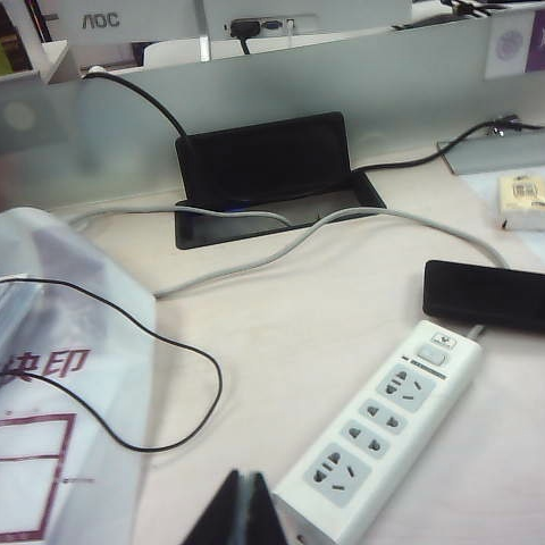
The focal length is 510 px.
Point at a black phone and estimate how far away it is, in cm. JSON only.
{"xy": [488, 295], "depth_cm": 48.0}
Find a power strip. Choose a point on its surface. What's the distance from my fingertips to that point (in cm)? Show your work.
Where the fingertips would meet: at (245, 480), depth ≈ 9.5 cm
Power strip: at (335, 491), depth ≈ 33.2 cm
Ahead = object depth - fingertip depth = 33.2 - 9.5 = 23.7 cm
Right of the fingertips ≈ 3.5 cm
Down from the fingertips ≈ 10.2 cm
Distance = √(ahead² + right² + down²) = √(23.7² + 3.5² + 10.2²) = 26.0 cm
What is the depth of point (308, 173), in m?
0.70
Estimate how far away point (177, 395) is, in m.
0.45
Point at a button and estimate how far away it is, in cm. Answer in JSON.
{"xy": [428, 352], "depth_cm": 41.5}
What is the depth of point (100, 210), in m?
0.69
